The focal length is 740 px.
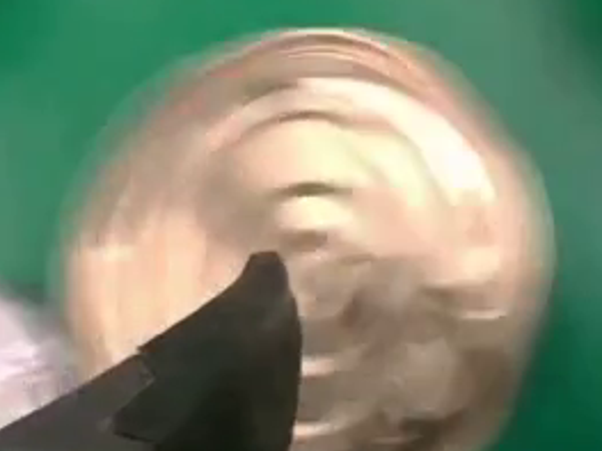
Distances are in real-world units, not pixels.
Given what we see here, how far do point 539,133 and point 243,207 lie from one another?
0.229 feet

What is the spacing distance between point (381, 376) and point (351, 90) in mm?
47

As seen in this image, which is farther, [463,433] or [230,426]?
[463,433]

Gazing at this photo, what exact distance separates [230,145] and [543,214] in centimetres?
6.9

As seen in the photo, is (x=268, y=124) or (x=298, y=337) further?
(x=268, y=124)

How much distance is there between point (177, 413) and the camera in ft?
0.217

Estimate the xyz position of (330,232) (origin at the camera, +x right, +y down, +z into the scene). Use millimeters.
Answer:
(5, 1, 124)

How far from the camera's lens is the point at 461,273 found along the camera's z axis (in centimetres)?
11.8

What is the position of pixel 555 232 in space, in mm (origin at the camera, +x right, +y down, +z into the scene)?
(54, 2, 153)

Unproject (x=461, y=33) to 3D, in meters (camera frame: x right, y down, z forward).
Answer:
(0.038, -0.045, 0.168)

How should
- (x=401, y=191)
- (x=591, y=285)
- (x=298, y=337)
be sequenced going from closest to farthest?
(x=298, y=337)
(x=401, y=191)
(x=591, y=285)

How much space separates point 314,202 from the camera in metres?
0.125

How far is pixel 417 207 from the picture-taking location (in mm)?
120

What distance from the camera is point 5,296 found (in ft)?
0.554

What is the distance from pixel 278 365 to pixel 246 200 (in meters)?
0.045

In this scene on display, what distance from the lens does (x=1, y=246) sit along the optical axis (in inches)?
8.17

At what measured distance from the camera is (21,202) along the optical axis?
208mm

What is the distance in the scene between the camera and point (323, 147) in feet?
0.413

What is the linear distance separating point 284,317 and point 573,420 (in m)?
0.082

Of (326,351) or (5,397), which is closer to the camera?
(326,351)

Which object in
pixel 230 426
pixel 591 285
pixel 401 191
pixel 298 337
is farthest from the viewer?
pixel 591 285

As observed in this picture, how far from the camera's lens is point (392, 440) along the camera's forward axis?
0.390 feet

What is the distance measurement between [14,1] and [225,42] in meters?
0.072
